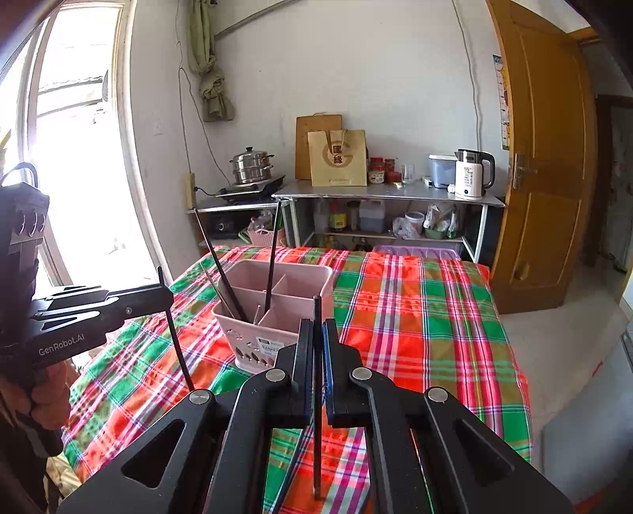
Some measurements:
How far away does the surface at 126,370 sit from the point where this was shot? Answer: The surface at 126,370 sits 0.322 meters from the camera.
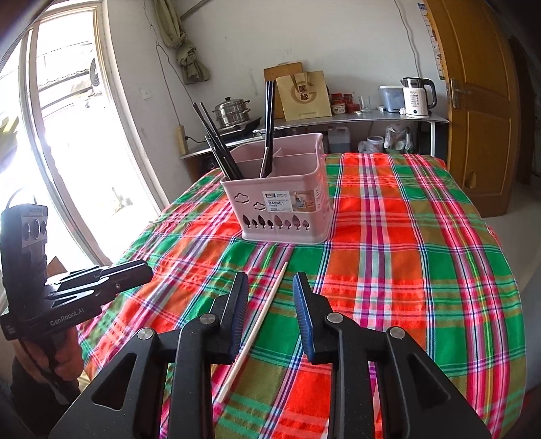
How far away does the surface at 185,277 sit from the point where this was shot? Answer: The surface at 185,277 sits 0.312 meters from the camera.
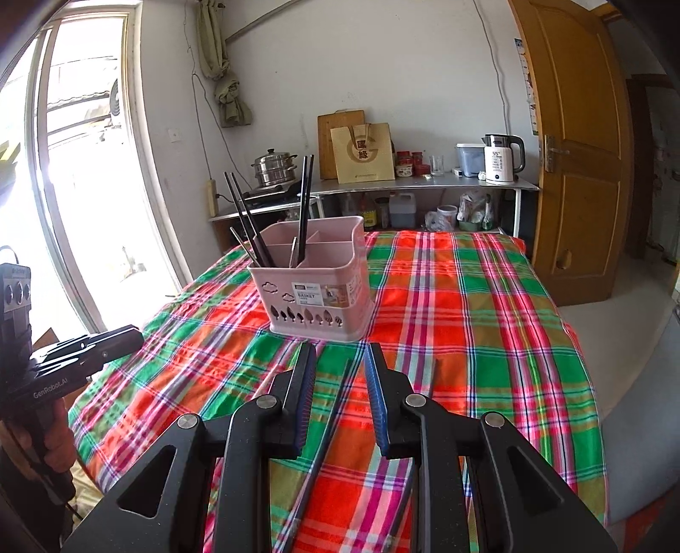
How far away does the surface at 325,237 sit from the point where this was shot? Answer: The surface at 325,237 sits 0.376 meters from the camera.
